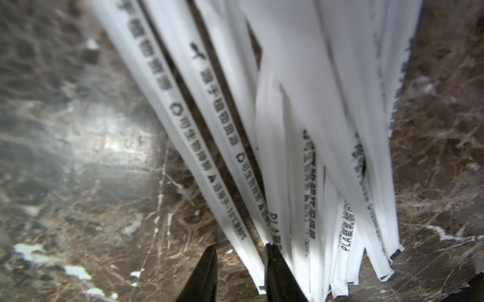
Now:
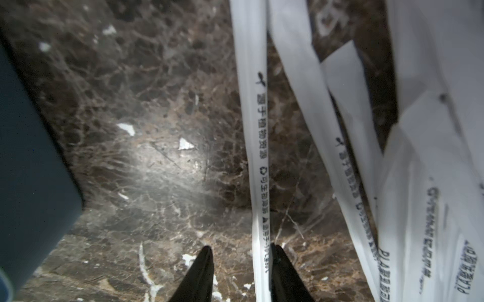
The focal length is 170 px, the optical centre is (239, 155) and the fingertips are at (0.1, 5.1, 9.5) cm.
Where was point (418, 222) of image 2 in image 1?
[298, 178]
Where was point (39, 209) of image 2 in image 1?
out of view
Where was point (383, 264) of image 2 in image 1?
[273, 229]
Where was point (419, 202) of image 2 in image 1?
[296, 151]
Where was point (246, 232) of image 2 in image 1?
[112, 203]
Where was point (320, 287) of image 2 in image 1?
[226, 262]
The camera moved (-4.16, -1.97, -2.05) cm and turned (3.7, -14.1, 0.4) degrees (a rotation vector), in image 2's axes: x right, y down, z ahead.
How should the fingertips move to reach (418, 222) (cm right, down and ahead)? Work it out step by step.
Same point in image 1: (298, 178)
Lens distortion: small
Corrected for the turn = (298, 178) rotated by (-3.7, 14.1, -0.4) degrees = (352, 192)
Disparity in x = 352 - 418 = -66 px
Pixels from centre = 352 - 239 = 113 px
Depth = (focal length * move right - pixels from centre * move ahead) / disparity = (170 * (-4.16) - 113 * (-2.05)) / (-66) = (-707.2 - (-231.65)) / (-66) = -475.55 / (-66) = 7.2 cm
Right of the camera = (x - centre x) * depth / focal length = (418 - 239) * 7.2 / 170 = 7.6 cm
Down from the camera = (y - centre y) * depth / focal length = (222 - 155) * 7.2 / 170 = 2.8 cm
Offset = (right, down, depth) - fingertips = (7.6, 2.8, 7.2) - (0.1, 5.1, 9.5) = (7.5, -2.3, -2.3) cm
Between the fingers? no
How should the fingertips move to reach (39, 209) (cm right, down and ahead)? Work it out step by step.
Same point in image 1: out of view, so can't triangulate
Depth by eye ≈ 7.9 cm
Right of the camera ≈ -9.3 cm
Down from the camera ≈ 2.3 cm
Offset = (right, down, depth) - fingertips = (-9.3, 2.3, 7.9) - (0.1, 5.1, 9.5) = (-9.4, -2.8, -1.6) cm
Between the fingers? no
